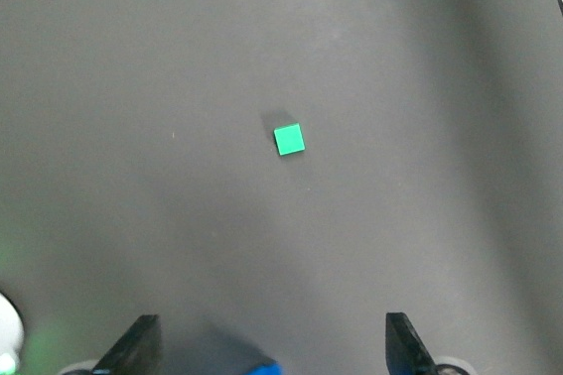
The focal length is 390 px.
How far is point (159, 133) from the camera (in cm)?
55.3
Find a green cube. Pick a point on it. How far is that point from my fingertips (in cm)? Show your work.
Where the fingertips would meet: pixel (274, 339), depth ≈ 16.4 cm
Green cube: pixel (290, 142), depth ≈ 52.7 cm
Forward = object depth - fingertip depth = 52.7 - 16.4 = 36.3 cm
Right of the fingertips ≈ -0.1 cm
Down from the fingertips ≈ -13.2 cm
Distance = √(forward² + right² + down²) = √(36.3² + (-0.1)² + (-13.2)²) = 38.6 cm
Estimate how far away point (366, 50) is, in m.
0.528
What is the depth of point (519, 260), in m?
0.610
